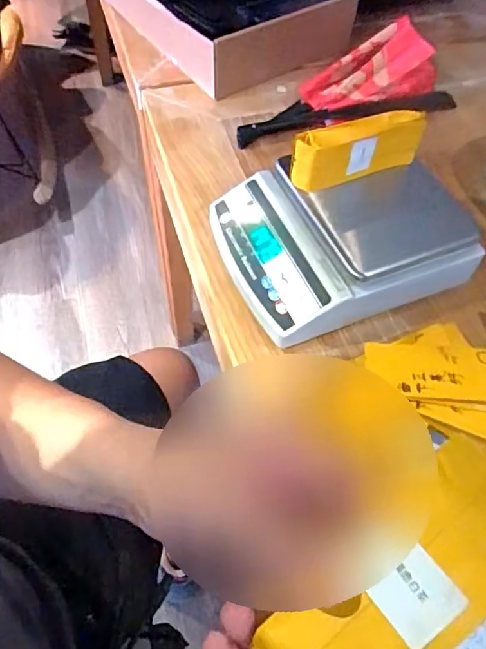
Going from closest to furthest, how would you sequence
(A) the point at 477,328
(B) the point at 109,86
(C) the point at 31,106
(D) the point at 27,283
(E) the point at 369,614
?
(E) the point at 369,614
(A) the point at 477,328
(D) the point at 27,283
(C) the point at 31,106
(B) the point at 109,86

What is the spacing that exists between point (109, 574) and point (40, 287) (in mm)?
1084

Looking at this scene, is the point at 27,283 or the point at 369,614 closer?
the point at 369,614

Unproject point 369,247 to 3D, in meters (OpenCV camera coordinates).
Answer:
(0.123, -0.074, 0.496)

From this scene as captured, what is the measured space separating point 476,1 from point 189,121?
1.892 ft

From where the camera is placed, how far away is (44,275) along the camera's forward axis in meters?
1.430

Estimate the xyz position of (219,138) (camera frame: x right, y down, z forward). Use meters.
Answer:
(-0.032, -0.248, 0.687)

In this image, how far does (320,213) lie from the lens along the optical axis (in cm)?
51.2

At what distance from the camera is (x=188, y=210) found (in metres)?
0.608

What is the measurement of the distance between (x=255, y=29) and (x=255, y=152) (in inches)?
6.68

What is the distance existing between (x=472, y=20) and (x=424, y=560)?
3.111ft

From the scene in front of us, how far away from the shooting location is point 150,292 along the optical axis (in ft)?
4.719

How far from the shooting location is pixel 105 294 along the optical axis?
55.93 inches

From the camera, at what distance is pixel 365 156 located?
517 millimetres

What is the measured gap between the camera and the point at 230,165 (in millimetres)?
665

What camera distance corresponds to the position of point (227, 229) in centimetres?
56.2

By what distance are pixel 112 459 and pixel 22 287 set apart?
1253 millimetres

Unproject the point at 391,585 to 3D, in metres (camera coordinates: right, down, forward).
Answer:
(0.061, 0.108, 0.214)

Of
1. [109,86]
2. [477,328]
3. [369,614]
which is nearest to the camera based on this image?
[369,614]

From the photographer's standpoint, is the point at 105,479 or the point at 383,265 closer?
the point at 105,479

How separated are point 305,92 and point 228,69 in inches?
4.41

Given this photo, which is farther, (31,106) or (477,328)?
(31,106)

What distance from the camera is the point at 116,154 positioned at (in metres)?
1.686
